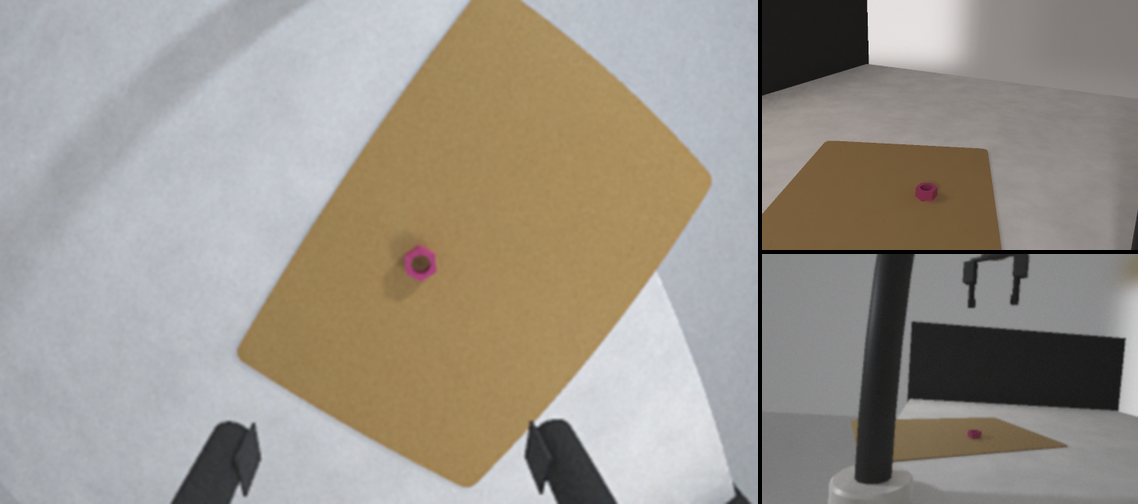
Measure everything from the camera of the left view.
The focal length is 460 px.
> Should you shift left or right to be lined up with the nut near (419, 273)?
Pretty sure it's right.
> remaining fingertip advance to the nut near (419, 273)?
Roughly 26 cm.
